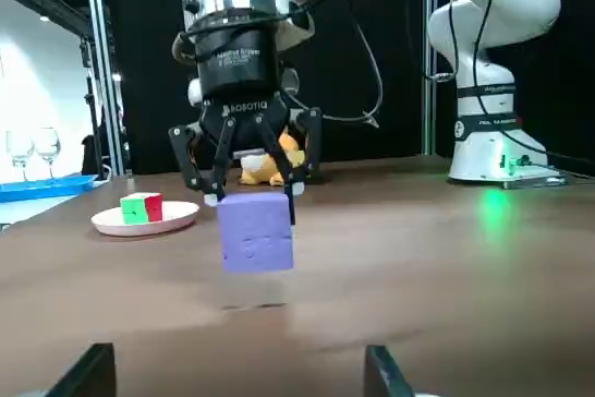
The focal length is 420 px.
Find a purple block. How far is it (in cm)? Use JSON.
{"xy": [254, 218], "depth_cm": 32.7}
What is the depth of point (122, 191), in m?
1.173
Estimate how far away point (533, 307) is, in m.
0.351
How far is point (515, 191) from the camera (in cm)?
82.4
